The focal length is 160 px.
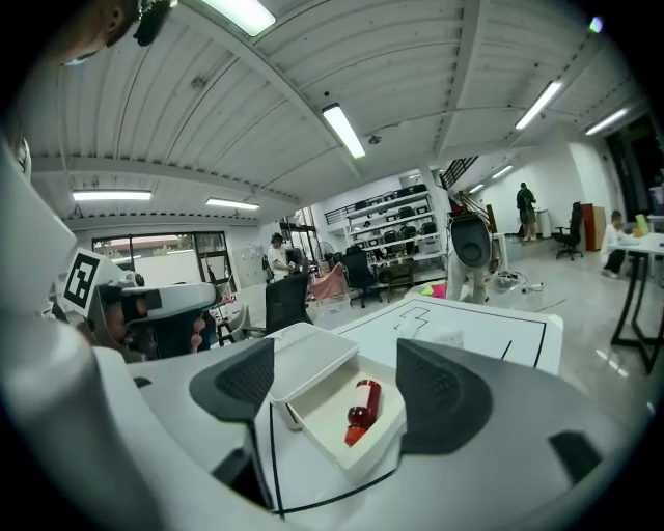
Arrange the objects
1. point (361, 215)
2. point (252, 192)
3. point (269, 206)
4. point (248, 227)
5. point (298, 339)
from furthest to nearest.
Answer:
point (248, 227), point (269, 206), point (361, 215), point (252, 192), point (298, 339)

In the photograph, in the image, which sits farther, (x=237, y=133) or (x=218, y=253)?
(x=218, y=253)

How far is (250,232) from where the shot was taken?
15.236 feet

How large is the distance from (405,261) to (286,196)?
3190mm

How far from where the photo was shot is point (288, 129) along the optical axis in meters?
1.695

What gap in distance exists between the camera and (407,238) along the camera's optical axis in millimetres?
2947

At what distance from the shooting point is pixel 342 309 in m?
2.418

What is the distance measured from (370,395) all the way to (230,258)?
505.3 cm

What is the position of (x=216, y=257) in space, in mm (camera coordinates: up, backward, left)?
(129, -3971, 3355)

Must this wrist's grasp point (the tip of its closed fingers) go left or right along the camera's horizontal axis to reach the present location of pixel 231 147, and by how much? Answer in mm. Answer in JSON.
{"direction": "left", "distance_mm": 1395}

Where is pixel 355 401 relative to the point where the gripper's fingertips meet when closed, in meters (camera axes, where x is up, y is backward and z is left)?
(-0.154, -0.078, -0.042)

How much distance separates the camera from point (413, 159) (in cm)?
291.0

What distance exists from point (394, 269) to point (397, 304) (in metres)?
2.238

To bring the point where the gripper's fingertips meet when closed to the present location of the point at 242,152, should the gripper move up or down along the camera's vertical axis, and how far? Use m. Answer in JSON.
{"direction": "up", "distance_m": 1.688}

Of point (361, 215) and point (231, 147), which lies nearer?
point (231, 147)

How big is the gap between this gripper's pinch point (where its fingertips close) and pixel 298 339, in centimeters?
31.9

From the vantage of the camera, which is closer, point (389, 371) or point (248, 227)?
point (389, 371)

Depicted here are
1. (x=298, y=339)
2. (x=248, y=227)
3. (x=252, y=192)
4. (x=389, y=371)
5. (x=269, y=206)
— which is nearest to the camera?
(x=389, y=371)

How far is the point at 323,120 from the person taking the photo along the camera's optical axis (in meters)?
1.576

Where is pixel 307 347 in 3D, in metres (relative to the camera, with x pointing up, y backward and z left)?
(-0.205, -0.344, 0.057)

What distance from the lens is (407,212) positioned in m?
2.898

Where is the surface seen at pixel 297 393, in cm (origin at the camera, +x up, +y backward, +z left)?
(-20.8, -20.2, 5.4)

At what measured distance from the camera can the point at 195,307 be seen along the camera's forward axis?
0.122 metres

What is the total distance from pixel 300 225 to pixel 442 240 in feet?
12.570

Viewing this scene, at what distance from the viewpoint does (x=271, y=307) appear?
41.13 inches

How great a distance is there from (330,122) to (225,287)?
4655mm

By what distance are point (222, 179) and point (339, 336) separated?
3.172 meters
